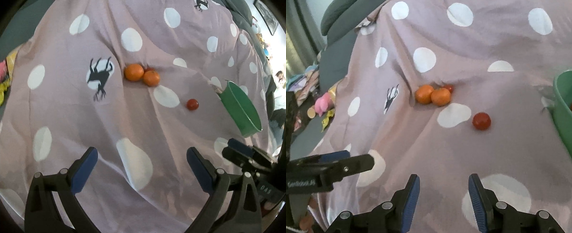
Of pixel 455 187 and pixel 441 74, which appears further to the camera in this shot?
pixel 441 74

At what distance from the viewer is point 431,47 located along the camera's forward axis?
365 millimetres

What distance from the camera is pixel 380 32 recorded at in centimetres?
42.1

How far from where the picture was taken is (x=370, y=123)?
36.7 centimetres

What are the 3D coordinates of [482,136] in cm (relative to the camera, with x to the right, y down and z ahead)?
(8.1, 2.9, 21.1)

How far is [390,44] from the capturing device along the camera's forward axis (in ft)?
1.281

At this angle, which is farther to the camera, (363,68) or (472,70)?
(363,68)

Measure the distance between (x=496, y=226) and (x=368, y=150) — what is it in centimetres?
29.0

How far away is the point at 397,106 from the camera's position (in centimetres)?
30.7

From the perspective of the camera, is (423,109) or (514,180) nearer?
(514,180)

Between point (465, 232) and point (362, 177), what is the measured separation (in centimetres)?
17.0

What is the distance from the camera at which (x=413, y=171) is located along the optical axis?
187 millimetres

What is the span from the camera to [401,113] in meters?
0.314

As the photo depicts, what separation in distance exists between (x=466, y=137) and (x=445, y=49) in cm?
25.5

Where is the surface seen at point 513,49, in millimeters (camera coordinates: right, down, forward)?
(199, -174, 293)

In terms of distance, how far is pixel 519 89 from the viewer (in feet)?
0.779

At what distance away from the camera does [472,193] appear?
8.9 cm

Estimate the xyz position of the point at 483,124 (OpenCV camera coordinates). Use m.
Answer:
(0.083, 0.011, 0.214)

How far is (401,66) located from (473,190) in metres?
0.351

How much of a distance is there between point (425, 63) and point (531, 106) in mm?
269

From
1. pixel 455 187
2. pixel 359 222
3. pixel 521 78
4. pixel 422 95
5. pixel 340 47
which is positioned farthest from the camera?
pixel 340 47

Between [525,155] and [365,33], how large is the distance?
613 millimetres

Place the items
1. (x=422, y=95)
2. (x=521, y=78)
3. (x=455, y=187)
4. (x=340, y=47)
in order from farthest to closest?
(x=340, y=47), (x=422, y=95), (x=521, y=78), (x=455, y=187)
